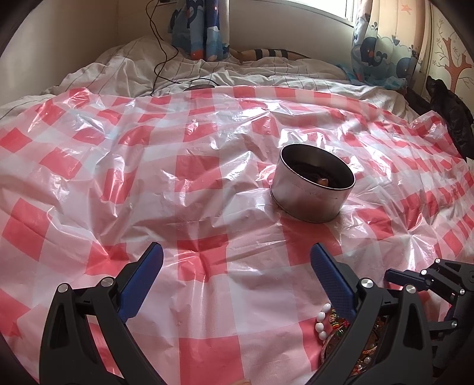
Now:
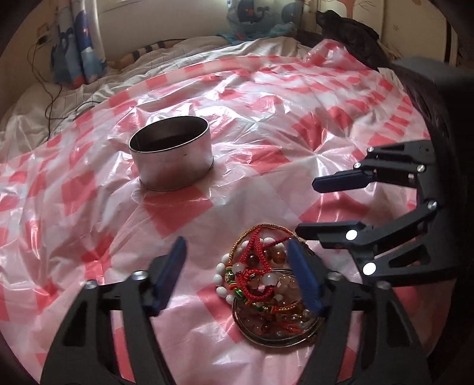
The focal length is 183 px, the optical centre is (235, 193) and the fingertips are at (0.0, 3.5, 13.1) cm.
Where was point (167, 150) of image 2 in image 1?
[322, 186]
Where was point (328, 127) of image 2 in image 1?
[422, 211]
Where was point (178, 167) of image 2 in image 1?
[322, 205]
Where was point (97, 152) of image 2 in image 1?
[228, 141]
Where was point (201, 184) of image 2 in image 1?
[331, 227]
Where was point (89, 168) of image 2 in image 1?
[216, 154]
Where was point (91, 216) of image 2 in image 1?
[207, 205]
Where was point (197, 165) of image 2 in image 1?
[335, 209]
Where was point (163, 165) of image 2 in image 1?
[310, 196]
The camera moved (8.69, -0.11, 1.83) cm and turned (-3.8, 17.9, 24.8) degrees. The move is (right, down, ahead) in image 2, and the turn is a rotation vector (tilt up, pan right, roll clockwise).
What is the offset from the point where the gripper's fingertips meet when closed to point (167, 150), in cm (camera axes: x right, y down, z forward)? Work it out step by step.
Match in image 1: (322, 186)
Lens distortion: too large to triangulate
Estimated depth: about 15.8 cm
Right of the camera: about -6.3 cm
Down from the camera: about -4.0 cm
From the fingertips = (right, down, depth) - fingertips = (-6.3, -4.0, 15.8) - (0.0, 3.5, 13.1) = (-6.3, -7.5, 2.7) cm
Between the fingers? no
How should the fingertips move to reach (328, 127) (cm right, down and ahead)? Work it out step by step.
Match in image 1: (422, 211)
Lens distortion: too large to triangulate
Estimated depth: about 26.0 cm
Right of the camera: about 15.3 cm
Down from the camera: about -10.9 cm
From the fingertips = (right, down, depth) - fingertips = (15.3, -10.9, 26.0) - (0.0, 3.5, 13.1) = (15.3, -14.4, 12.9) cm
Between the fingers? no
